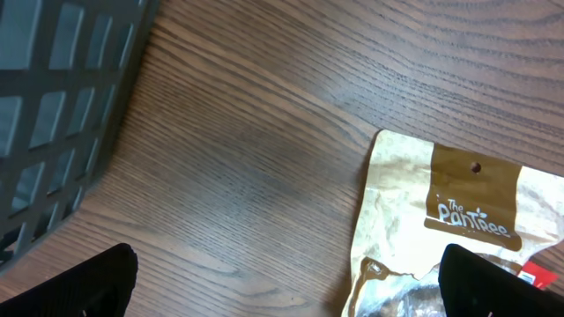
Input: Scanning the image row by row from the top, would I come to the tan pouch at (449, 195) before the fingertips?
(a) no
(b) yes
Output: b
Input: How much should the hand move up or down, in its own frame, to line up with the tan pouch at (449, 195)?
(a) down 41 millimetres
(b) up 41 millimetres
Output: a
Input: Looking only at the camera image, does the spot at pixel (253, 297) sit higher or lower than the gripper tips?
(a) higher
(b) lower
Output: b
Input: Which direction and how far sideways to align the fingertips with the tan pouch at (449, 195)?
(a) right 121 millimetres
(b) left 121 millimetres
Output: a
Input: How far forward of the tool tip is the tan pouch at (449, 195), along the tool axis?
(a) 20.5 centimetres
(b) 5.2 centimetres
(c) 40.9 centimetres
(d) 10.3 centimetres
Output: d
